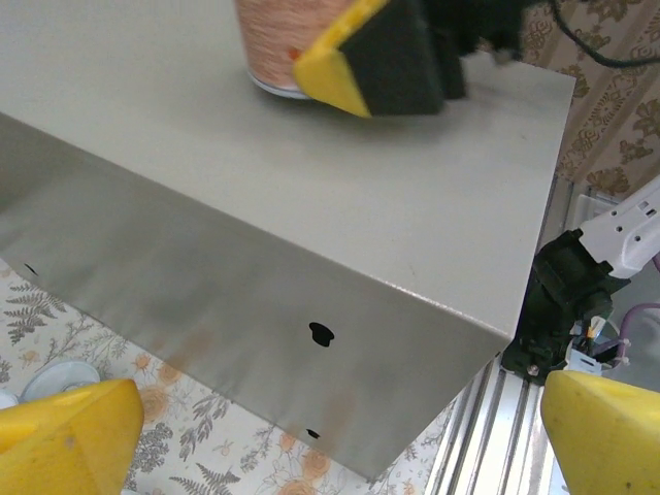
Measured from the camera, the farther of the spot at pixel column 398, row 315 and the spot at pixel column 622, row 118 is the spot at pixel column 622, row 118.
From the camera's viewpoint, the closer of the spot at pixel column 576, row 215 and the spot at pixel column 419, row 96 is the spot at pixel column 419, row 96.
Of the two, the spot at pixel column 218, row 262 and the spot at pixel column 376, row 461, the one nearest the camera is the spot at pixel column 218, row 262.
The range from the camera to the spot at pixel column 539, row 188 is 7.5 inches.
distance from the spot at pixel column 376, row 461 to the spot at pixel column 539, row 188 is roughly 10.7 inches
